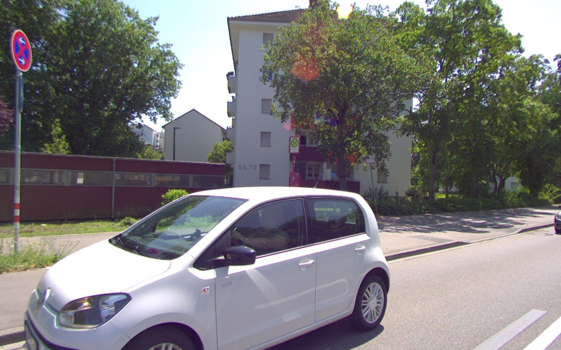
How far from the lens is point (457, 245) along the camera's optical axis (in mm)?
10065

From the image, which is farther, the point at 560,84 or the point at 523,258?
the point at 560,84

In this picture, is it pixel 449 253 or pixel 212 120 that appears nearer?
pixel 449 253

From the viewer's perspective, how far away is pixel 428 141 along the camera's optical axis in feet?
75.5

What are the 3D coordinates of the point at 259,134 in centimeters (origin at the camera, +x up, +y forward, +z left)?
(322, 3062, 181)

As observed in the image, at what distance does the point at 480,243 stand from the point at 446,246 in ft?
5.69

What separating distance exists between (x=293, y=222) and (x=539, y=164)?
128 ft

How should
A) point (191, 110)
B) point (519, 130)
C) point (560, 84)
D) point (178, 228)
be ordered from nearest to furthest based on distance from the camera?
point (178, 228) → point (519, 130) → point (560, 84) → point (191, 110)

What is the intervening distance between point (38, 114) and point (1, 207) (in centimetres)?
3581

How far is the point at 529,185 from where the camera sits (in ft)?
116

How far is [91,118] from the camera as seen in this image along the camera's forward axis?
141 ft

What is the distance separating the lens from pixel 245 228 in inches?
176

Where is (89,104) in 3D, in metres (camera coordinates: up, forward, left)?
(7.95, 42.25, 22.33)

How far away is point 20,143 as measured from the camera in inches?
1347

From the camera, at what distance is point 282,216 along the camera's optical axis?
3670 mm

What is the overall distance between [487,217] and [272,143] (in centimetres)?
1706

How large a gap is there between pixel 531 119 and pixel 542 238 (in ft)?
64.4

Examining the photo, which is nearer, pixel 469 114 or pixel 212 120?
pixel 469 114

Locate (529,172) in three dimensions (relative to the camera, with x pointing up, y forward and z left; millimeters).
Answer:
(147, 35068, -23058)

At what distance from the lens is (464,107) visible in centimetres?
2237

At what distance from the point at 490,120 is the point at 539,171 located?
12804 millimetres

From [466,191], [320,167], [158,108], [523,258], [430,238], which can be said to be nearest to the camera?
[523,258]

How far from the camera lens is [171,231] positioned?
381 cm
